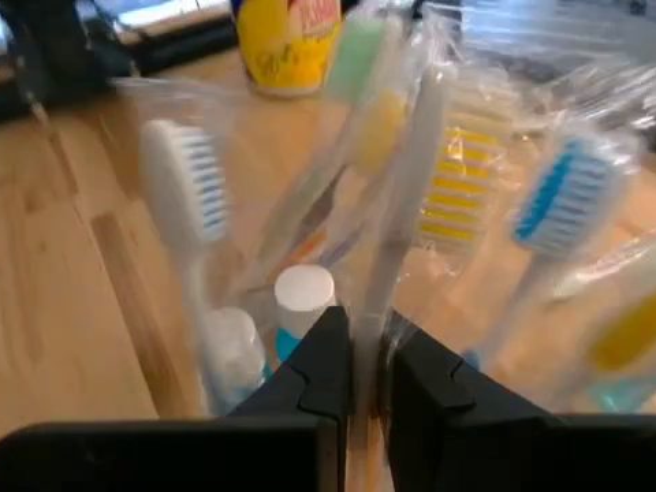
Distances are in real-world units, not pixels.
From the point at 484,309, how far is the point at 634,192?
0.536 ft

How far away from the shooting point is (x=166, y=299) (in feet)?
0.950

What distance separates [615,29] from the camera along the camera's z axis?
2447mm

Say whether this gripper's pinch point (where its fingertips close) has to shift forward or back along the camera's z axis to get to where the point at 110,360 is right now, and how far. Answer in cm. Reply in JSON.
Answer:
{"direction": "forward", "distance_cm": 15.2}

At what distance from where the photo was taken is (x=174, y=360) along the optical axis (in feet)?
0.849

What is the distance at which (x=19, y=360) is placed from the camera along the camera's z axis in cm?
26.6

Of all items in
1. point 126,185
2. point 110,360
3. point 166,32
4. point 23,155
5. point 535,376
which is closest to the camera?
point 535,376

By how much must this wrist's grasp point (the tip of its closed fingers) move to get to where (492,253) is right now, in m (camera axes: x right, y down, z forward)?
(0.101, -0.014, 0.188)

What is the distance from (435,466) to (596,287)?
24.9cm

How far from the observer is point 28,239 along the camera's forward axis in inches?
13.35

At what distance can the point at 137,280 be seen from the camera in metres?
0.303

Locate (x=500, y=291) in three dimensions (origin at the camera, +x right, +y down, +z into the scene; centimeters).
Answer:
(10.6, 2.8, 27.4)

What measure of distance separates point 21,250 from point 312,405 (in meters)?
0.356

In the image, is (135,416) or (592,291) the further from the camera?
(592,291)

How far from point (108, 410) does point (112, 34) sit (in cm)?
44.6

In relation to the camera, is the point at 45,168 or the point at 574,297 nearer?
the point at 574,297

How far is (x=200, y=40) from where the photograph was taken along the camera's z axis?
54.7cm

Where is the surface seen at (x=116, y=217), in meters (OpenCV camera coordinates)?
(-0.168, -0.022, 0.350)

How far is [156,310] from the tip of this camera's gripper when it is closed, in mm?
213

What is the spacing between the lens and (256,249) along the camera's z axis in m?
0.309

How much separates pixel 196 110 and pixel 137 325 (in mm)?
260

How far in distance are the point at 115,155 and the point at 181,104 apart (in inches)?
3.65

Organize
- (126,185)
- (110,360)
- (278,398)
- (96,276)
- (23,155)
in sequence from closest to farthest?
1. (278,398)
2. (110,360)
3. (96,276)
4. (126,185)
5. (23,155)

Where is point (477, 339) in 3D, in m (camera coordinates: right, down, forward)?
(0.085, 0.053, 0.254)

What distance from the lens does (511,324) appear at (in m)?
0.248

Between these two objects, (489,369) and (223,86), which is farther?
(223,86)

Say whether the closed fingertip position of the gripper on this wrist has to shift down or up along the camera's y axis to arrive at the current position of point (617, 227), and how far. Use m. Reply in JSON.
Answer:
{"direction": "up", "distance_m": 0.031}
